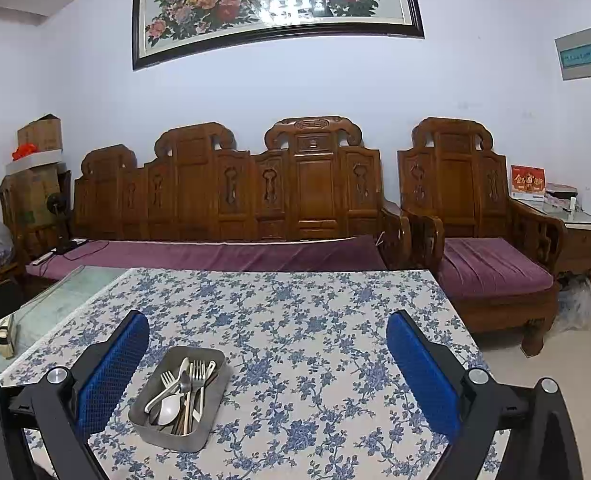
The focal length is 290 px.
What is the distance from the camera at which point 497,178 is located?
137.9cm

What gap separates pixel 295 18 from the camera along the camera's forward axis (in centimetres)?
130.6

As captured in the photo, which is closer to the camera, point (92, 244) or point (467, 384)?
point (467, 384)

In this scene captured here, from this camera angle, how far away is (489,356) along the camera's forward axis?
95.2cm

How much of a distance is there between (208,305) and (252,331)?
0.592ft

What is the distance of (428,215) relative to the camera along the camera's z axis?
104.3 cm

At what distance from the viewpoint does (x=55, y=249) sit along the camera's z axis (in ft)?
4.90

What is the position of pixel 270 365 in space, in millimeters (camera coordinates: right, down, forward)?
(-47, 252, 548)

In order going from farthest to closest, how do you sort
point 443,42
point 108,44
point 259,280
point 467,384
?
point 108,44 → point 443,42 → point 259,280 → point 467,384

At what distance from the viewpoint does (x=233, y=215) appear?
1.60m

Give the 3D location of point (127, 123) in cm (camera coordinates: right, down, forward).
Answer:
(-111.0, -77.9, 161.3)

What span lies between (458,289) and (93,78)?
2.52 metres

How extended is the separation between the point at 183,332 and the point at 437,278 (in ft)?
2.87

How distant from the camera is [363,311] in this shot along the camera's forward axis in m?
0.71

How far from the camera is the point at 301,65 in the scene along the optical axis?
1.41 m

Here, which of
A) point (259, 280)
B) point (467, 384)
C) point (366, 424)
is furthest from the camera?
point (259, 280)

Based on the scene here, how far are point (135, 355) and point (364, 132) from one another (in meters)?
1.59

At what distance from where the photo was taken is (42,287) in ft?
3.97

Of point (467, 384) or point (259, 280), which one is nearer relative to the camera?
point (467, 384)

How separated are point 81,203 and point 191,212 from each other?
969 millimetres

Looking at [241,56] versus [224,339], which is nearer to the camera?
[224,339]

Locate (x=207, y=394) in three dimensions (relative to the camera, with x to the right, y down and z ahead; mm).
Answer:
(-154, 282, 462)

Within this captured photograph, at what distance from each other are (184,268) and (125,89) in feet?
4.35
